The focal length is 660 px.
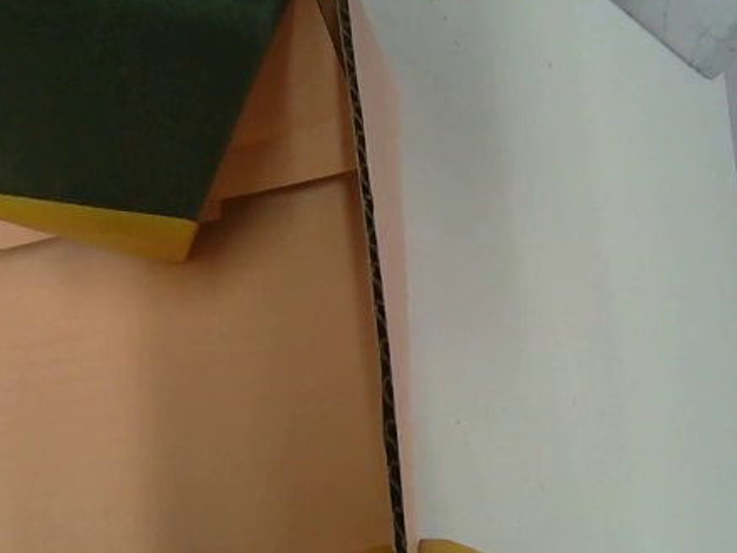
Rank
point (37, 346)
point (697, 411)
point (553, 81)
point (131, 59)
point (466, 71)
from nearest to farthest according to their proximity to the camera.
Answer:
point (131, 59) → point (37, 346) → point (466, 71) → point (553, 81) → point (697, 411)

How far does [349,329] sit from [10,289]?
0.08 meters

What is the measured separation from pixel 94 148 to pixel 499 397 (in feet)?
0.72

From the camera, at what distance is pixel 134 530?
11.7 cm

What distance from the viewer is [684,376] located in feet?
1.19

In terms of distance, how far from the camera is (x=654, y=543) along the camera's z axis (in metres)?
0.32

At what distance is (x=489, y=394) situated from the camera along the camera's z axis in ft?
0.86

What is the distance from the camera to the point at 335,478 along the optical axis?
0.365 ft

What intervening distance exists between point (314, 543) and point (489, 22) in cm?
25.4

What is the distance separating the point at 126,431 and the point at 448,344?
0.15 metres

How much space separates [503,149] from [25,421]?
0.22 metres

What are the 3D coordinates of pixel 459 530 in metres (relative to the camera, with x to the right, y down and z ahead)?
(0.035, 0.096, 0.240)

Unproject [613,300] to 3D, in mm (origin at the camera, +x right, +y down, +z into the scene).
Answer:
(126, 12, 330)

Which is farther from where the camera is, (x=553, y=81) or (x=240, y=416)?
(x=553, y=81)

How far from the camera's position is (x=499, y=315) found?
27.3cm

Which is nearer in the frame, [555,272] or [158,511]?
[158,511]

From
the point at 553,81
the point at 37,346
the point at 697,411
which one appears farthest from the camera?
the point at 697,411

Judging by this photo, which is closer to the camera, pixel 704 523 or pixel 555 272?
pixel 555 272

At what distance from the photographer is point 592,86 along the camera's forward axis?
0.35 m

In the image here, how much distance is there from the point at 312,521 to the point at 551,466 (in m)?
0.20

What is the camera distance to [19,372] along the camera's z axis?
0.443 feet

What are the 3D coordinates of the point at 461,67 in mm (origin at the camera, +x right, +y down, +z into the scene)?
(39, -87, 280)

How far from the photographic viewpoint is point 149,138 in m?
0.07
